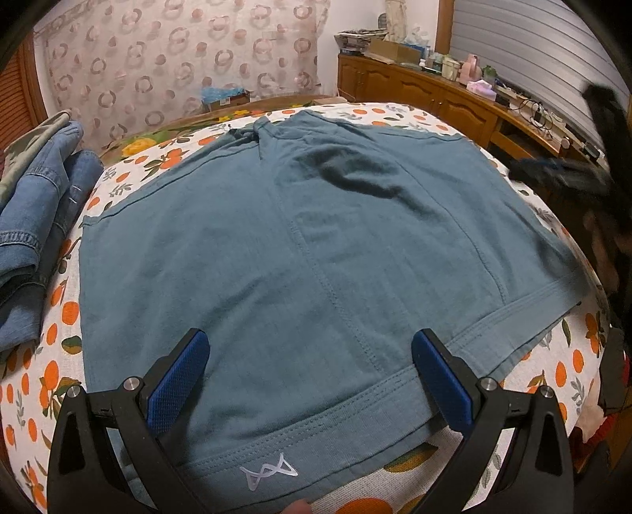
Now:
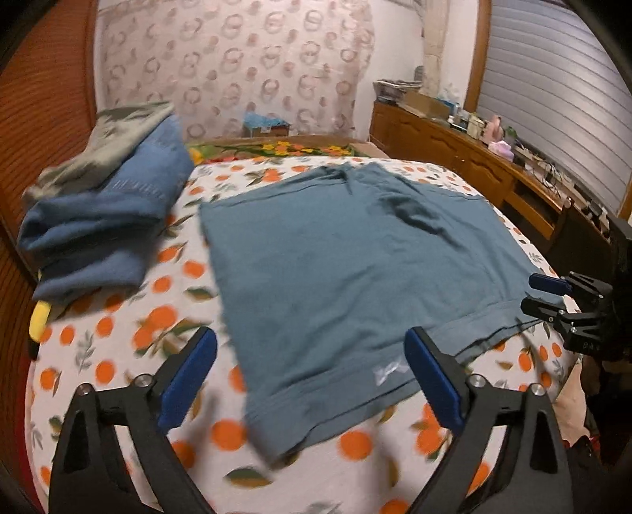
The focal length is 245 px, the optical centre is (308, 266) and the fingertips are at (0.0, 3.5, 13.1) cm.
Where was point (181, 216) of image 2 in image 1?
[74, 240]
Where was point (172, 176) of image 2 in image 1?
[41, 208]
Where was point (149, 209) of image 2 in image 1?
[19, 258]
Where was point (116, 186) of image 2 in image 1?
out of view
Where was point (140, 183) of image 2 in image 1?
[10, 230]
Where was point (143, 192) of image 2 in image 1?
[14, 239]
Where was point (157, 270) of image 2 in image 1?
[49, 317]
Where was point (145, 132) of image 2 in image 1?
[23, 164]
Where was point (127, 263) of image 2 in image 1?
[22, 317]
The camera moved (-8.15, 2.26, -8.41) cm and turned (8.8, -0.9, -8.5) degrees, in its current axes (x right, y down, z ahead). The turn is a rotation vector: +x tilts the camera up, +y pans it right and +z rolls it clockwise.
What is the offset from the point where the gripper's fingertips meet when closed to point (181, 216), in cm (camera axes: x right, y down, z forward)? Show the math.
In image 1: (74, 240)
Lens distortion: too large to triangulate
Estimated depth: about 24.9 cm
Right of the camera: about -14.5 cm
Down from the camera: about -5.7 cm
From the fingertips = (right, down, depth) - fingertips = (-14.5, -5.7, 24.9) - (0.0, 3.5, 13.1) = (-14.5, -9.2, 11.8) cm
Would closing now pinch that exact spot? no
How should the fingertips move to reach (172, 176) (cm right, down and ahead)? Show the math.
In image 1: (41, 208)
Lens distortion: too large to triangulate
Estimated depth: about 20.9 cm
Right of the camera: about -13.8 cm
Down from the camera: about -9.1 cm
From the fingertips = (right, down, depth) - fingertips = (-13.8, -9.1, 20.9) - (0.0, 3.5, 13.1) = (-13.8, -12.6, 7.8) cm
Would closing now pinch that exact spot? no
